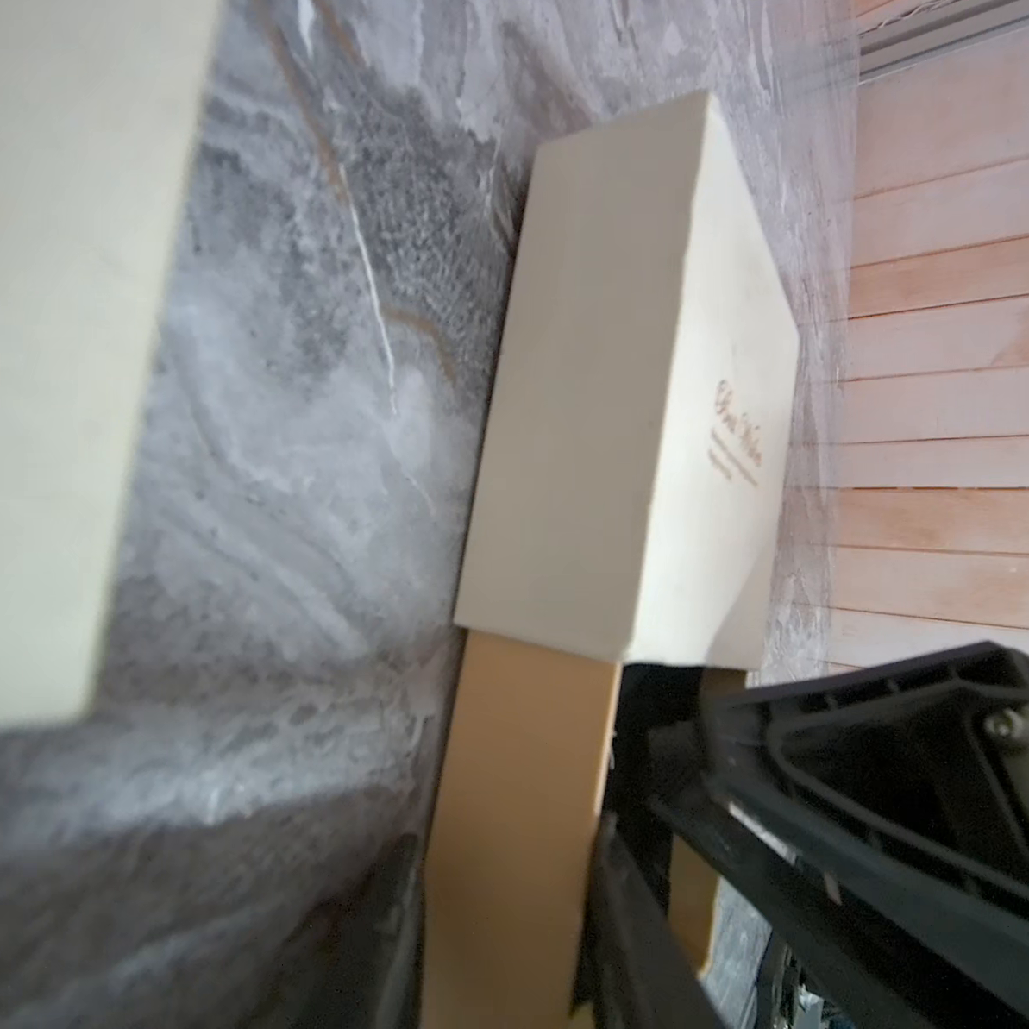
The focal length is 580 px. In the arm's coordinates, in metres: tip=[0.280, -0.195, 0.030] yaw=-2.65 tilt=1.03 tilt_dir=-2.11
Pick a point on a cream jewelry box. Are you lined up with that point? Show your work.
Cream jewelry box: pixel (624, 397)
Where the gripper would land if lowered straight down: (505, 851)
Offset right in the picture: about 0.010 m
Offset up in the picture: about 0.069 m
Picture right, in the arm's axes = (cos(yaw), sin(yaw)) = (cos(-2.65), sin(-2.65)) = (-0.882, -0.472)
Picture up, in the arm's axes = (-sin(yaw), cos(yaw)) = (0.472, -0.882)
Move = offset right * picture right + offset up * picture up = 0.010 * (-0.882, -0.472) + 0.069 * (0.472, -0.882) = (0.024, -0.066) m
Target = tip + move = (0.280, -0.195) + (0.024, -0.066) = (0.304, -0.261) m
Distance to move = sqrt(0.024^2 + (-0.066)^2) = 0.070 m
Lined up (within 0.02 m)? 0.070 >= 0.02, so no
